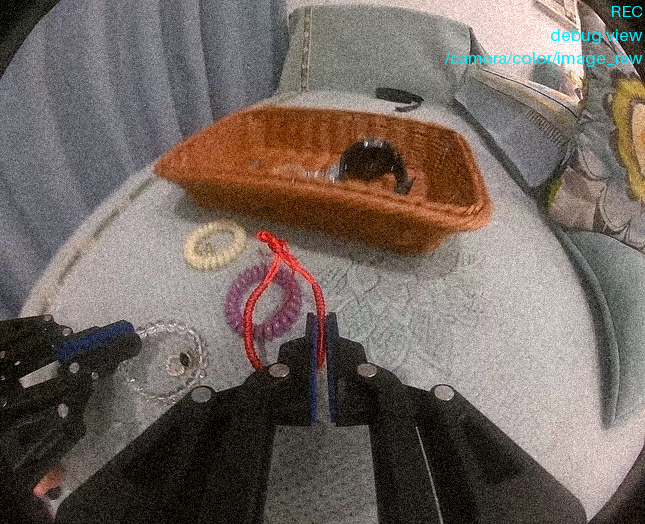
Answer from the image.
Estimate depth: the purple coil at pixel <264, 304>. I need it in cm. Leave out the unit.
16.0
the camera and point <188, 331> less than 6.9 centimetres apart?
No
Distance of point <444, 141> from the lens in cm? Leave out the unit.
23.2
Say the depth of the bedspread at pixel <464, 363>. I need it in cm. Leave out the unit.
12.8
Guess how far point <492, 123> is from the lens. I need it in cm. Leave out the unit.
45.8
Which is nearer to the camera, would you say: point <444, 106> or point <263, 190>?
point <263, 190>
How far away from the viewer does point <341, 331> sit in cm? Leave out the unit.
14.7
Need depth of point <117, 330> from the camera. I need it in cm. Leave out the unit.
10.8
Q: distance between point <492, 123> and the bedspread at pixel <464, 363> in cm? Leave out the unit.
64.6
